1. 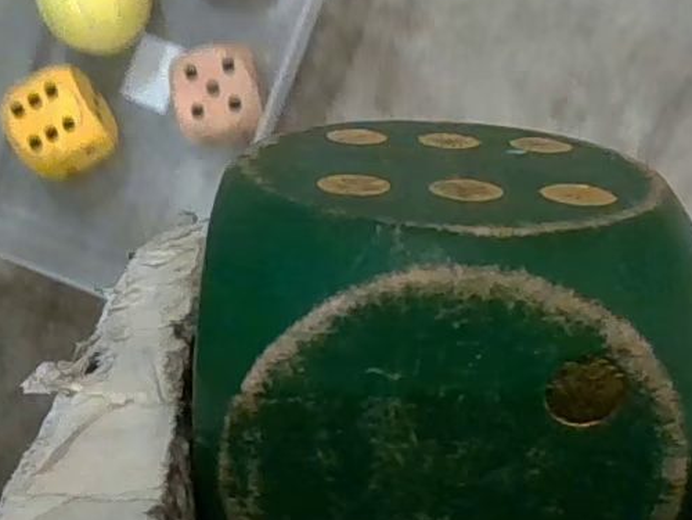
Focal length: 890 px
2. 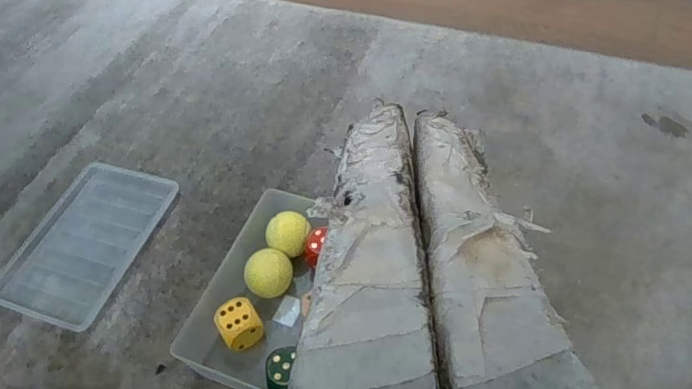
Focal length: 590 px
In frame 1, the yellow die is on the left.
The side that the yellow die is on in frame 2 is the left.
